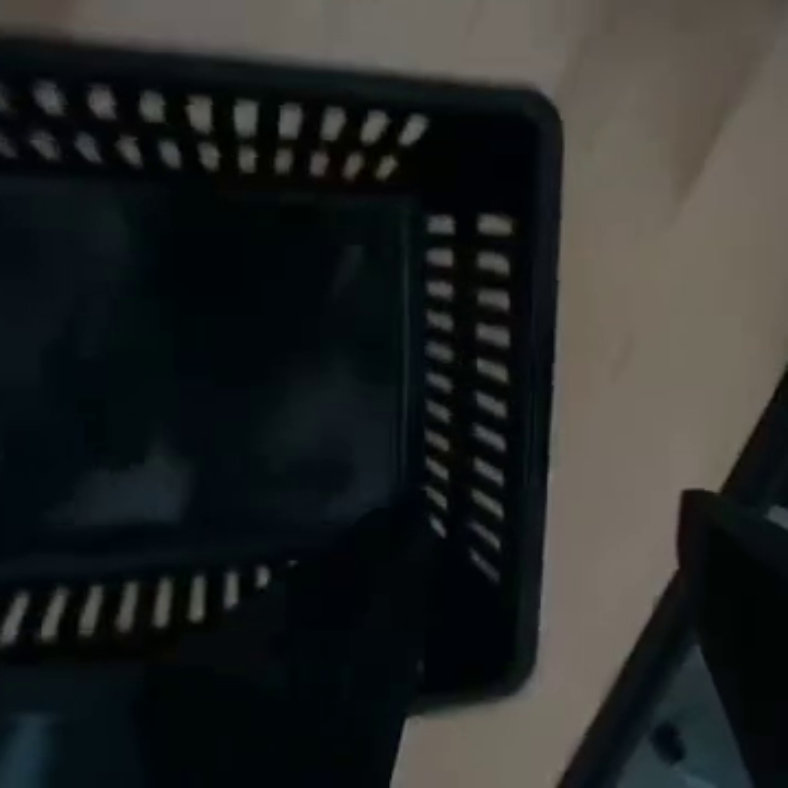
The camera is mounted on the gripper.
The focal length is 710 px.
[INFO] TCP correction for the black basket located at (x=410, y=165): left 3.0 centimetres, up 5.1 centimetres
[INFO] end effector to the black basket axial: 6.4 centimetres
